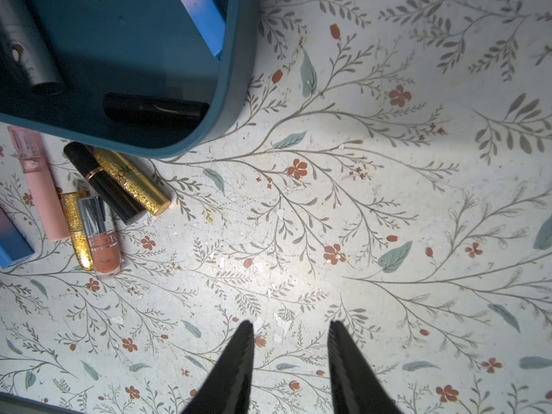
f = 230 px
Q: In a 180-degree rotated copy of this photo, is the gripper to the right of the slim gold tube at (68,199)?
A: no
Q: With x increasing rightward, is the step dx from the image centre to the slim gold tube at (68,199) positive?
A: no
